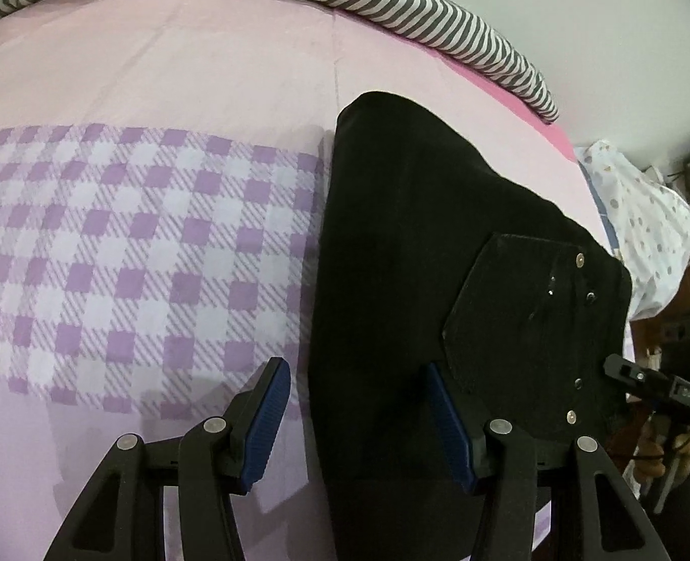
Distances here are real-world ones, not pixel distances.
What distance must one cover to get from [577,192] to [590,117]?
0.445m

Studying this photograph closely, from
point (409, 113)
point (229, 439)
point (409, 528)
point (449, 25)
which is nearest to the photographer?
point (229, 439)

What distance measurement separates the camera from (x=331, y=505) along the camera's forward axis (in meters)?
0.105

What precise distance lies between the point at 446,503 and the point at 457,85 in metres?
0.415

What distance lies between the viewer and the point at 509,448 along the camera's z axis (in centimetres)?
6.1

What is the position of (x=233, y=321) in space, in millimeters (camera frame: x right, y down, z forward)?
(-46, 17, 122)

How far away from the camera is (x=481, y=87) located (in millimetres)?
368

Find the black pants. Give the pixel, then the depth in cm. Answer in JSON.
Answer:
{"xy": [406, 245], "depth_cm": 12.4}

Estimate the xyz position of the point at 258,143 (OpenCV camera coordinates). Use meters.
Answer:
(-0.048, -0.076, 0.157)

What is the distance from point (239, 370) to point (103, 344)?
59 millimetres

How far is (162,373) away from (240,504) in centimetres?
6.2

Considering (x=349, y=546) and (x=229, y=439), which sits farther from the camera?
(x=349, y=546)

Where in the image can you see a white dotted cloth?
[642, 225]

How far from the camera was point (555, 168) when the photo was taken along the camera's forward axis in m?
0.409

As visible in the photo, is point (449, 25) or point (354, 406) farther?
point (449, 25)

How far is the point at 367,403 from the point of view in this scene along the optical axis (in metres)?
0.111

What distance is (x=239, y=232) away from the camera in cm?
13.6

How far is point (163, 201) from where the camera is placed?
0.122 metres

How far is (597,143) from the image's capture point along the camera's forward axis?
68.4cm
